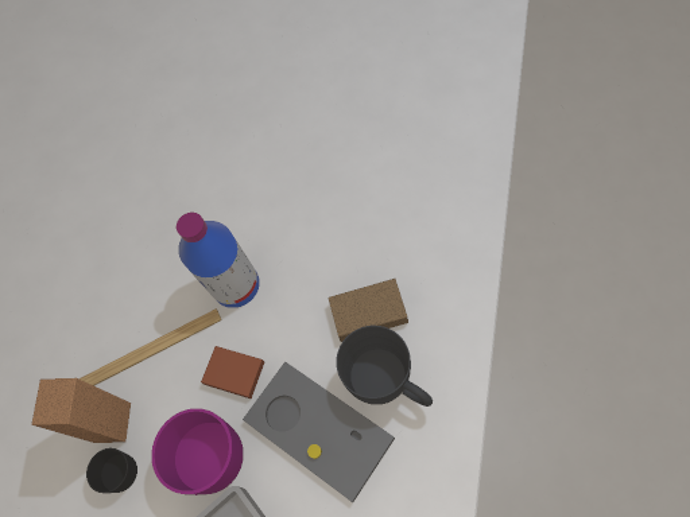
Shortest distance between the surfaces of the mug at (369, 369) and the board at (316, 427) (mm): 13
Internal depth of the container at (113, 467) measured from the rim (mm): 29
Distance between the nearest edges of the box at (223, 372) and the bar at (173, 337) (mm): 33
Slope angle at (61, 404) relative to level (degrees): 0
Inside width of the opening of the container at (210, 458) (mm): 84
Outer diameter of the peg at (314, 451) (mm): 15
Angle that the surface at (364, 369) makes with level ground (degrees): 0
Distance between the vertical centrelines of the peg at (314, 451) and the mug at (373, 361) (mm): 114
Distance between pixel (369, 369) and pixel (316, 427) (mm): 94
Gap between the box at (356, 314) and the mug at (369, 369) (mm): 15
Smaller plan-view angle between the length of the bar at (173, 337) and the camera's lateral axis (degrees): 27
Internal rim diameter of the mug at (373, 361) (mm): 79
